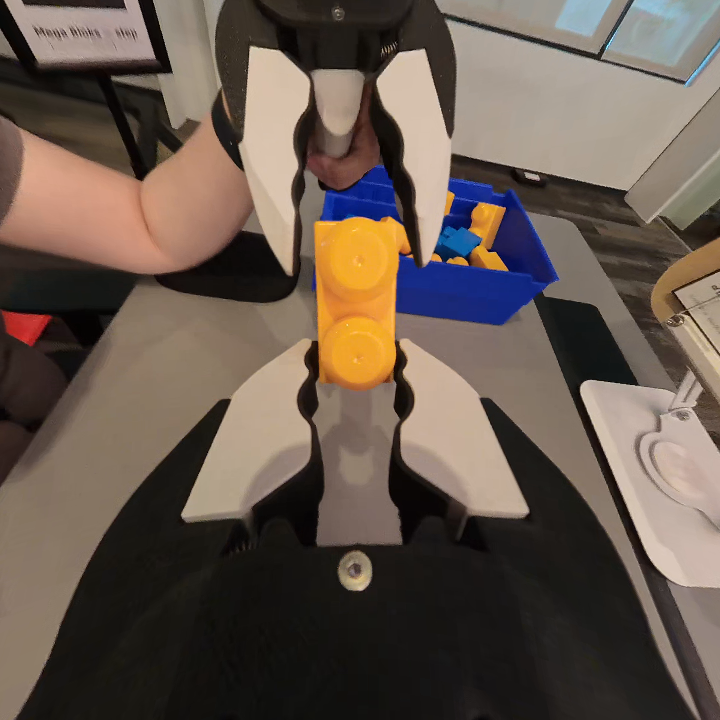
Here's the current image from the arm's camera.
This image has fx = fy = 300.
What distance is there between point 698,329 and point 431,562 in cm?
Answer:
I get 38.3 cm.
What is the depth value of point 312,653 in cm?
Answer:
Point 312,653 sits about 4.2 cm away.
Find the distance between point 525,714 and the camera. Answer in cm.
Answer:
3.7 cm from the camera.
nearer the camera? point 431,562 or point 316,27
Answer:
Point 431,562 is in front.
